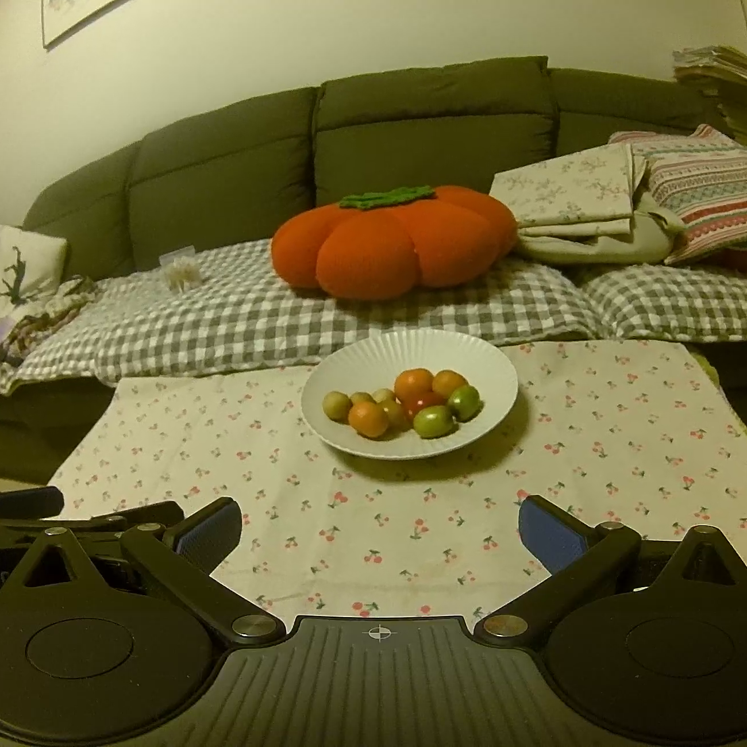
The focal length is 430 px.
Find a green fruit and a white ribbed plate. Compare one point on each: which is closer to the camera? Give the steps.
Green fruit: pixel (432, 421), depth ~ 36.5 cm
White ribbed plate: pixel (369, 364), depth ~ 47.7 cm
Comparison: 36.5 < 47.7
Answer: green fruit
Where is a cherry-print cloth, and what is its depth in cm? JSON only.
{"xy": [624, 431], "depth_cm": 36.0}
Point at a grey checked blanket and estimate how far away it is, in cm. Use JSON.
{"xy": [244, 320], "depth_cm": 56.4}
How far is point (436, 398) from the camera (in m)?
0.397
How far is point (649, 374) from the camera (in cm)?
41.4
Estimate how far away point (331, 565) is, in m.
0.299
